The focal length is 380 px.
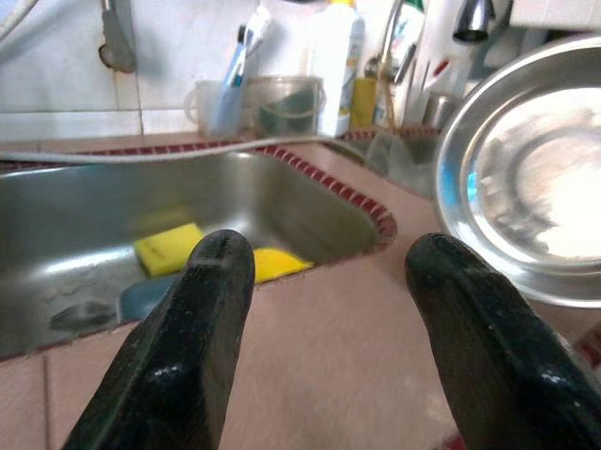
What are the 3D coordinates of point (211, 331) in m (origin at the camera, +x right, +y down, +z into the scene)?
(-0.016, 0.018, 0.064)

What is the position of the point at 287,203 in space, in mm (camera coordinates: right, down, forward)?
(-24, -28, 552)

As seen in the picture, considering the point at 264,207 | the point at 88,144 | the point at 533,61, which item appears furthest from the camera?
the point at 264,207

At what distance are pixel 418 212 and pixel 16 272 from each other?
1.540 ft

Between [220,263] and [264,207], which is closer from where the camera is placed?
[220,263]

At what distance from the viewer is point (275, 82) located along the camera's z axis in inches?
21.59

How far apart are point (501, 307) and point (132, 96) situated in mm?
581

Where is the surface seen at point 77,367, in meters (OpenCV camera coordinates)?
(-0.118, 0.075, 0.195)

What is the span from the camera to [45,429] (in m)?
0.166

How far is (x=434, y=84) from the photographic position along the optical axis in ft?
2.666

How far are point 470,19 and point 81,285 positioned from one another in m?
0.641

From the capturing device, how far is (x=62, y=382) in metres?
0.187

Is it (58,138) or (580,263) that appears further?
(58,138)

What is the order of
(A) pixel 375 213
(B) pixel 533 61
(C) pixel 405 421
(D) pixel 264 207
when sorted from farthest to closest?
1. (D) pixel 264 207
2. (A) pixel 375 213
3. (B) pixel 533 61
4. (C) pixel 405 421

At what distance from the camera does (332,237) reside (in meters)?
0.479

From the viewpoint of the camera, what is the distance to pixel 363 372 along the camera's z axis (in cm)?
21.0

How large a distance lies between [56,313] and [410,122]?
707mm

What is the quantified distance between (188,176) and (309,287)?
33.3cm

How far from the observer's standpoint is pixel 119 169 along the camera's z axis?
0.485 meters

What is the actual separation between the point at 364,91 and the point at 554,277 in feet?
1.877

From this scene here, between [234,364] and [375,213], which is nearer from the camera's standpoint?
[234,364]

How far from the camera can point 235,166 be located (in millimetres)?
568

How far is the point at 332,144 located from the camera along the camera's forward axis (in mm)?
637
